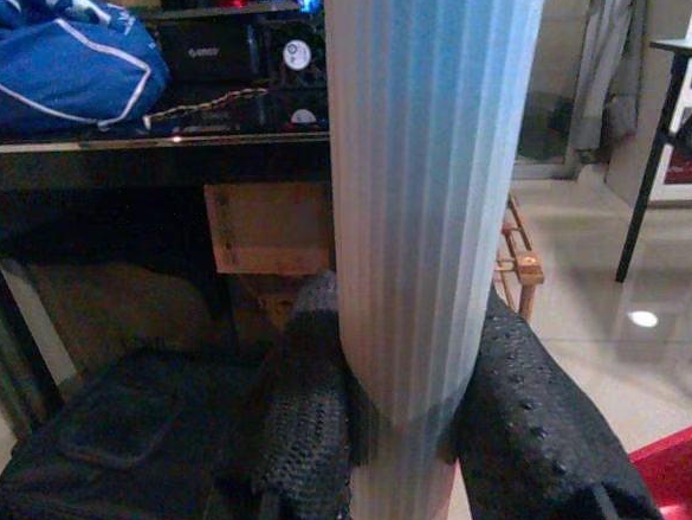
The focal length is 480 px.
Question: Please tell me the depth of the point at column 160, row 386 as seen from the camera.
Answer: approx. 848 millimetres

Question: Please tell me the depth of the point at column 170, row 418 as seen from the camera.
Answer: approx. 787 millimetres

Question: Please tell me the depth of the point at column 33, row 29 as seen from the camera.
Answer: approx. 611 millimetres

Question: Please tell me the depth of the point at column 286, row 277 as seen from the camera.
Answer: approx. 858 millimetres

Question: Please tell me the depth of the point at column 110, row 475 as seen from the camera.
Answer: approx. 693 millimetres

